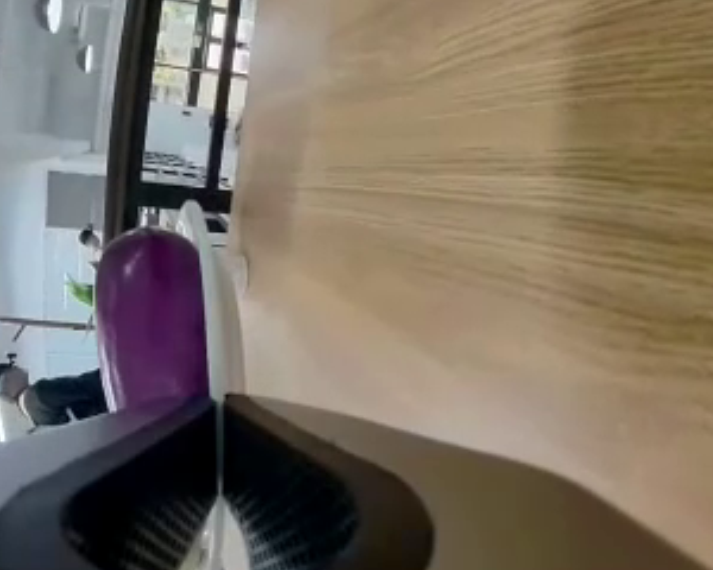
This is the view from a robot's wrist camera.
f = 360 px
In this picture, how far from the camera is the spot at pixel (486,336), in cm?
21.0
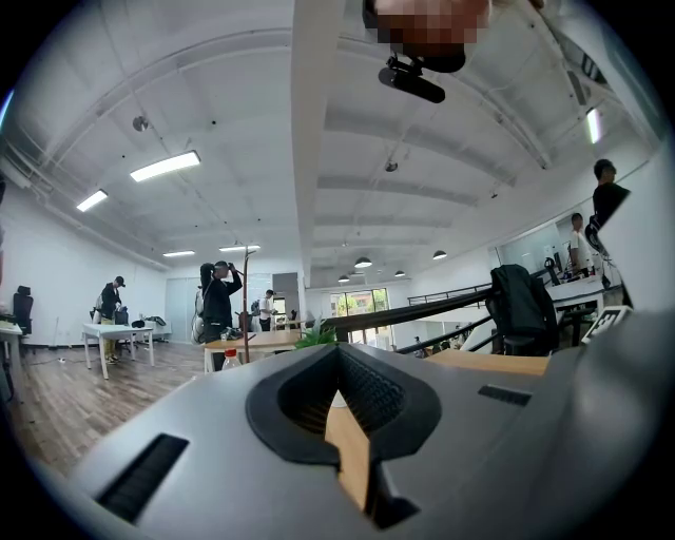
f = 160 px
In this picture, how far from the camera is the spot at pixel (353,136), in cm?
212.6
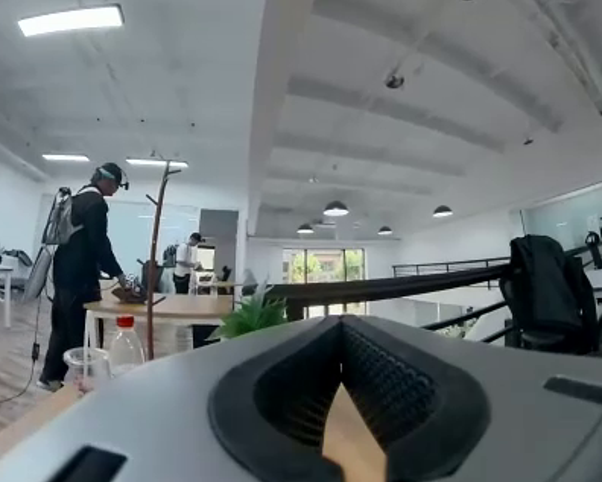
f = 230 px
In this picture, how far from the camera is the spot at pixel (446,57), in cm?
188.7
